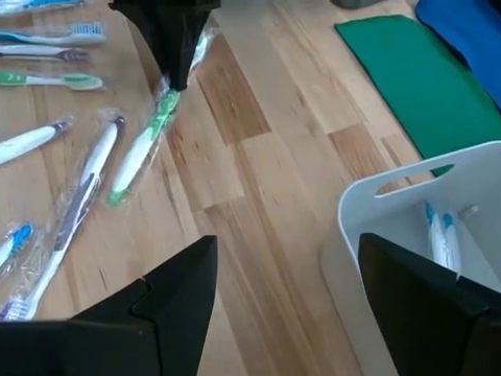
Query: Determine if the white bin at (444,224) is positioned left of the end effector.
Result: no
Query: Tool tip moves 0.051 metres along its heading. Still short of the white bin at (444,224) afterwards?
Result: yes
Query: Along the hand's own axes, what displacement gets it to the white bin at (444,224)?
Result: right by 0.119 metres, then down by 0.053 metres, then forward by 0.120 metres
